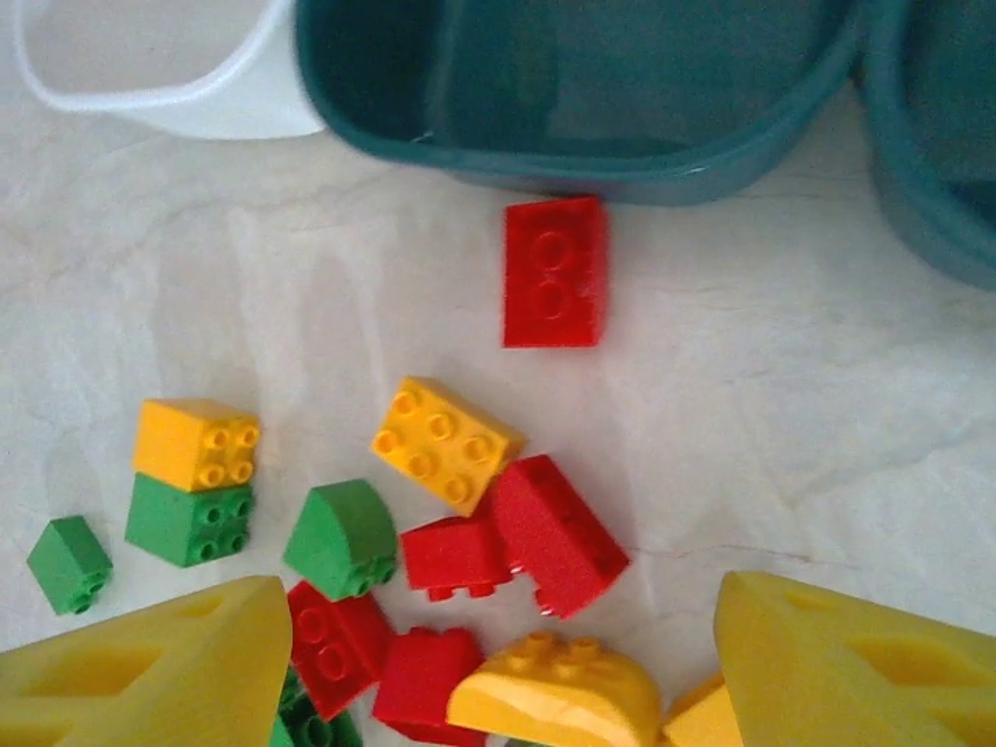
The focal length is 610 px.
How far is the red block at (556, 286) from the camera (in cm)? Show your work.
Real size: about 4.7 cm
Edge pixels: (556, 201), (556, 346)
Size in the image = 346 - 201 = 145 px
Distance from the camera = focal length * real size / size in the image = 610 * 4.7 / 145 = 19.8 cm
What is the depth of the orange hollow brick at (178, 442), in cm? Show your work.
Real size: about 4.8 cm
Edge pixels: (138, 437), (252, 452)
Size in the image = sqrt((252 - 138)^2 + (452 - 437)^2) = 115 px
Distance from the camera = focal length * real size / size in the image = 610 * 4.8 / 115 = 25.5 cm
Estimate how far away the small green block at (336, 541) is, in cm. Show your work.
Real size: about 4.1 cm
Edge pixels: (285, 551), (394, 530)
Size in the image = sqrt((394 - 285)^2 + (551 - 530)^2) = 111 px
Distance from the camera = focal length * real size / size in the image = 610 * 4.1 / 111 = 22.5 cm
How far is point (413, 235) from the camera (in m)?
0.247
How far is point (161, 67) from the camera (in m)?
0.307
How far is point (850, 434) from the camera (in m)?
0.181
